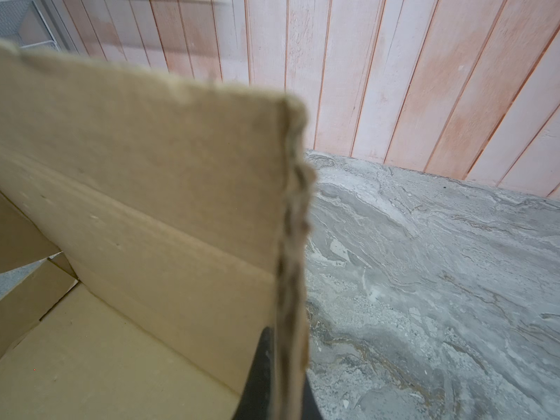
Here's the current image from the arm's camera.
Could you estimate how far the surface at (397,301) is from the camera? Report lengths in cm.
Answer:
28.6 centimeters
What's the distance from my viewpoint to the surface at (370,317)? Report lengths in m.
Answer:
0.274 meters
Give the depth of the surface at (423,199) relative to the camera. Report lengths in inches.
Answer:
15.6 inches
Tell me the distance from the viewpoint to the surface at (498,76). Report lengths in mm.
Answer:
333 millimeters
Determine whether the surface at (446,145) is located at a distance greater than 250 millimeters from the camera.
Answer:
yes
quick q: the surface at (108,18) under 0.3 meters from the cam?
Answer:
no
